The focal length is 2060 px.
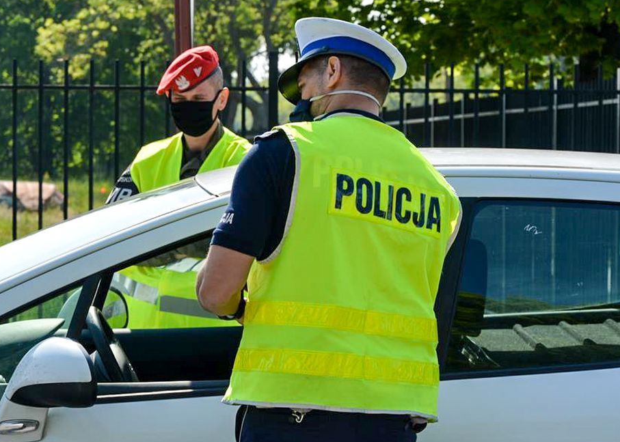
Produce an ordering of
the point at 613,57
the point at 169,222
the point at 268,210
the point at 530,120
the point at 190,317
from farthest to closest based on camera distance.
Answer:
the point at 613,57, the point at 530,120, the point at 190,317, the point at 169,222, the point at 268,210

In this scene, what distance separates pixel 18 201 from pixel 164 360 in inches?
1682

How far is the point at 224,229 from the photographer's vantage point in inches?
162

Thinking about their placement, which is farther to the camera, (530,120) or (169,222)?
(530,120)

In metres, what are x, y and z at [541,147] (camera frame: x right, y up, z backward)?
(1.76, 0.56, -15.70)

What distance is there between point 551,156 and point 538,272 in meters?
0.63

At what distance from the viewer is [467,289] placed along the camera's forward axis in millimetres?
5159

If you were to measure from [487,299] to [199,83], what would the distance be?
3.20 metres

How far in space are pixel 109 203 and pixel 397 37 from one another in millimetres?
16867

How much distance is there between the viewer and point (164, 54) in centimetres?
6091

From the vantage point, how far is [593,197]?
526 cm

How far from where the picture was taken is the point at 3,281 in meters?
4.92

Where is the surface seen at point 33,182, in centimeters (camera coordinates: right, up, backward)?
(-901, 127, -6720)

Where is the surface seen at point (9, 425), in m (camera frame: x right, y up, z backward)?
(-0.68, -0.47, -4.69)

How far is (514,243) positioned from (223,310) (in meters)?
1.19

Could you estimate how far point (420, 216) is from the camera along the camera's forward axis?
4.36 m

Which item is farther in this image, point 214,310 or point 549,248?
point 549,248

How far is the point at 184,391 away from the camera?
492 centimetres

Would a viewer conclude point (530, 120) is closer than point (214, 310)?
No

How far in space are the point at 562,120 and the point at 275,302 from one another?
12.2 meters

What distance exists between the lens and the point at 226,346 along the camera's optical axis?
5.64 metres

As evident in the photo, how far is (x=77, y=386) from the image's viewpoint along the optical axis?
449cm

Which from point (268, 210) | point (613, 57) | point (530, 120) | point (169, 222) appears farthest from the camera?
point (613, 57)
